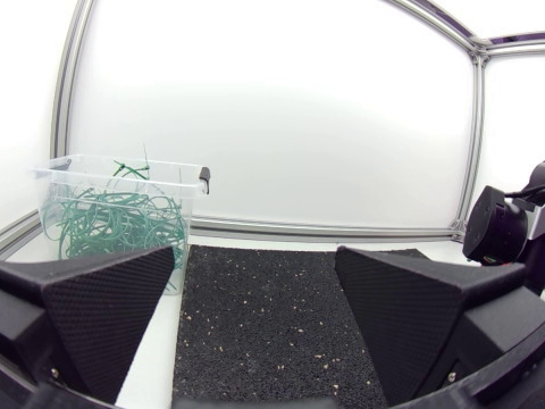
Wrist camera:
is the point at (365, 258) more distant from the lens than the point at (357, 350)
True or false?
false

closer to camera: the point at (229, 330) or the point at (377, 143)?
the point at (229, 330)

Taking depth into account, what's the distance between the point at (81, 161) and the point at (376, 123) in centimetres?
approximately 73.7 centimeters

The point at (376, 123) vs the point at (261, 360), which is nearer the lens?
the point at (261, 360)

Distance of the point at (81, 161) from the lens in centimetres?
approximately 40.0 centimeters

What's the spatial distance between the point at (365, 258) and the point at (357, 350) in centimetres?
approximately 26.9 centimeters

